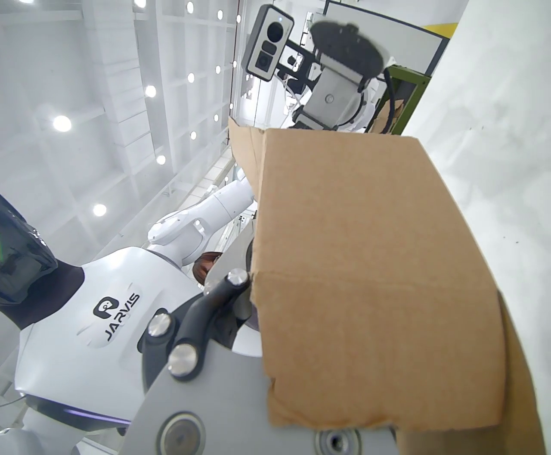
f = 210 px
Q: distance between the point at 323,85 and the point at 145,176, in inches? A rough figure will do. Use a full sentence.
From the point at 323,85 to the point at 145,176 it is 215in.
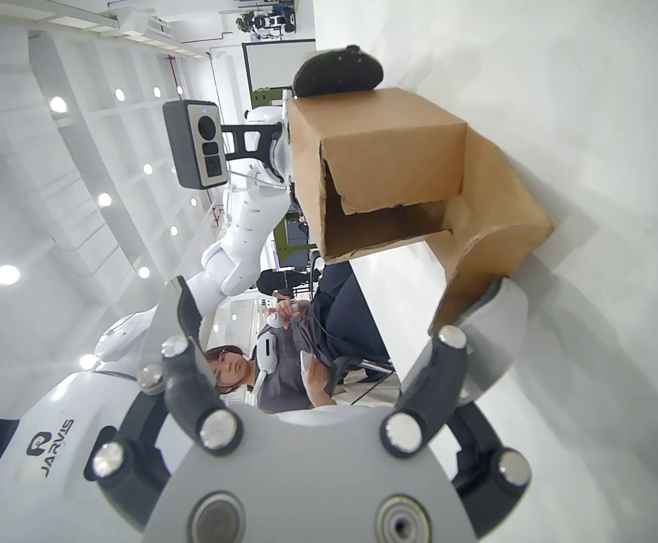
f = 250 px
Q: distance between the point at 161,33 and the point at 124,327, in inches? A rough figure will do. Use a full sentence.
From the point at 161,33 to the point at 124,327 it is 254in.
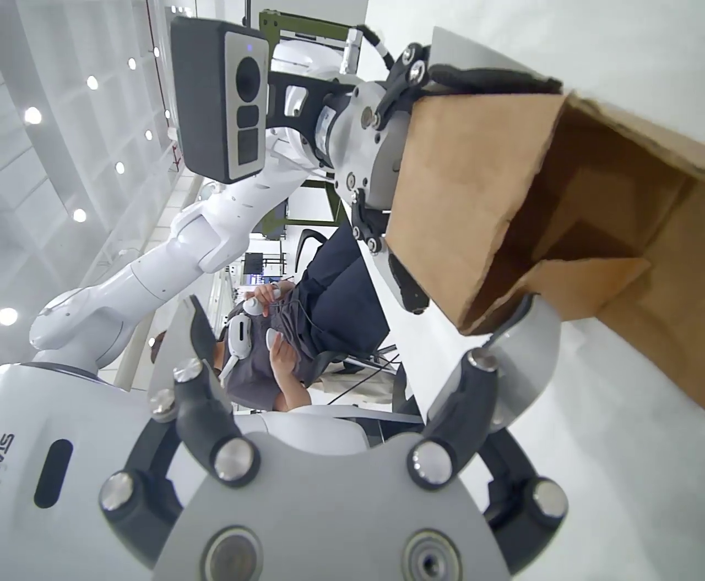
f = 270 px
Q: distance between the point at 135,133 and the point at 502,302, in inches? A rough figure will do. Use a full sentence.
From the point at 135,133 to the point at 502,302 it is 273in.
